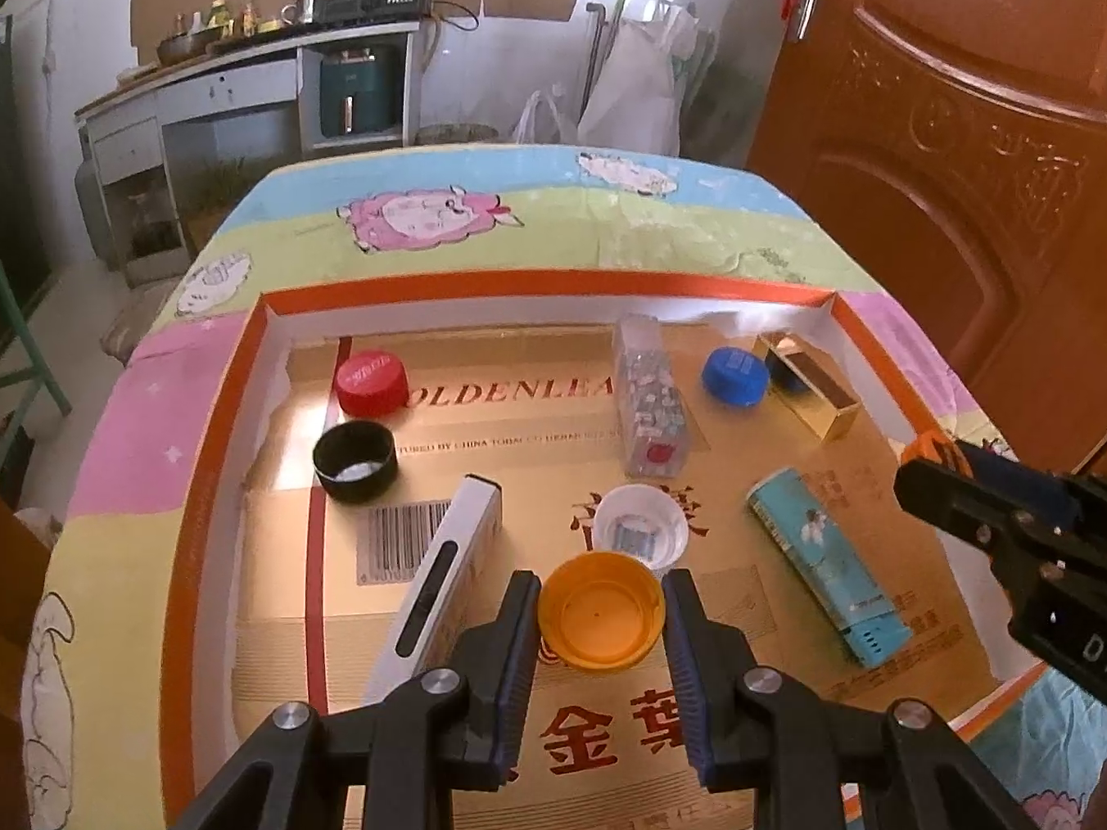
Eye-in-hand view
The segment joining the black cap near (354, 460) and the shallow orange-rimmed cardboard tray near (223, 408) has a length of 5.6 centimeters.
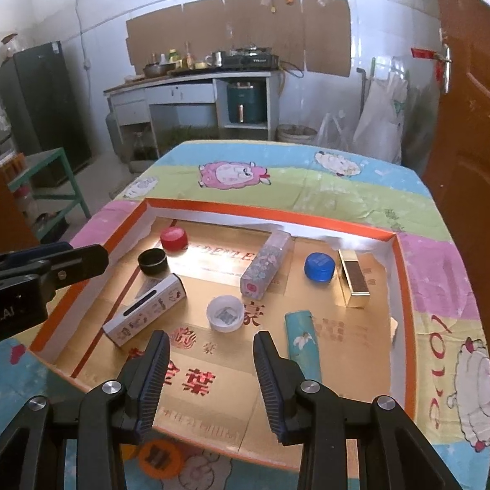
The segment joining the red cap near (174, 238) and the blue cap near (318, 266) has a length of 15.3 centimeters.
